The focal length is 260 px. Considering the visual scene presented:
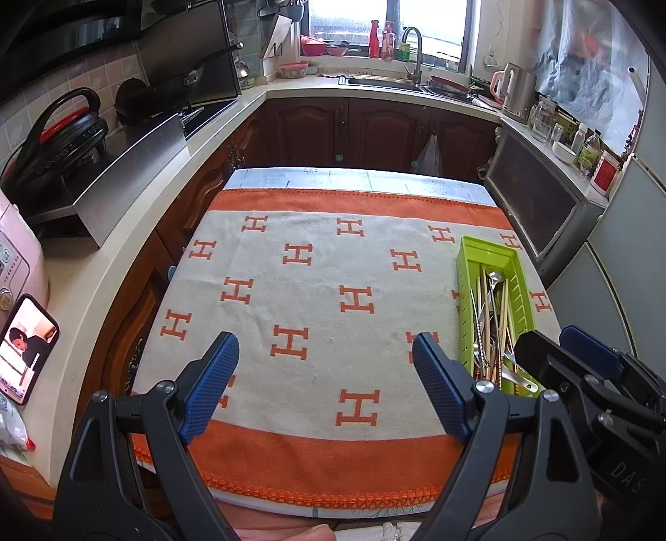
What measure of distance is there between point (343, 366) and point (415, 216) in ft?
1.062

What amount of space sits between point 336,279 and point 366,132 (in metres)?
0.886

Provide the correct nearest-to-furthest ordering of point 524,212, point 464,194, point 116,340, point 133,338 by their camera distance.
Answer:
point 116,340 → point 133,338 → point 464,194 → point 524,212

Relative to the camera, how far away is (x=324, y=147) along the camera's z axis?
42.59 inches

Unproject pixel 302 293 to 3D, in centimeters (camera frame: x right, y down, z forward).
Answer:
(-3.4, 4.6, 36.3)

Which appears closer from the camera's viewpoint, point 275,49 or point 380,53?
point 275,49

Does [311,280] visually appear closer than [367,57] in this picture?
Yes

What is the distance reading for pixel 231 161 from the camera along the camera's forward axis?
2.306 feet

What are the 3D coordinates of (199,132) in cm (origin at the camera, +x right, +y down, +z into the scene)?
(-34.4, -35.0, 57.1)

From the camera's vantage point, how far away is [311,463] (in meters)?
0.213

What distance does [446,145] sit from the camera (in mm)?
1019

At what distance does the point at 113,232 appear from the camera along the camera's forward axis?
0.312 meters

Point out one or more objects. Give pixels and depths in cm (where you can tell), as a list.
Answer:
- stove (137, 137)
- sink (387, 81): 110.3 cm
- beige cloth (316, 291): 36.4 cm
- grey cabinet (541, 208): 68.0 cm
- phone (25, 350)

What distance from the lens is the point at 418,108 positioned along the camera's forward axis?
90.6 cm

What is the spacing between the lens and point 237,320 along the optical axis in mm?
332

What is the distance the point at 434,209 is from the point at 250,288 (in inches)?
15.44

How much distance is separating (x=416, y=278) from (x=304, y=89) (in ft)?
3.002

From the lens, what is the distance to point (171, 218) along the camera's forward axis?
446mm
